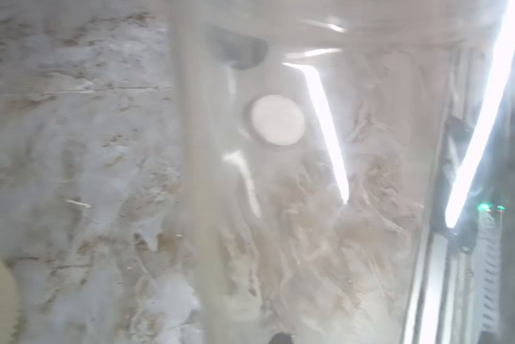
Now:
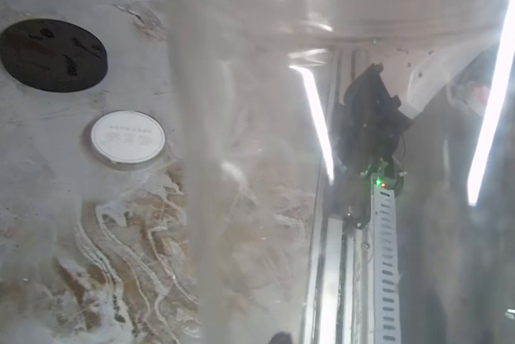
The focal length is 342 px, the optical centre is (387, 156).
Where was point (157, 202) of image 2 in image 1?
[292, 186]
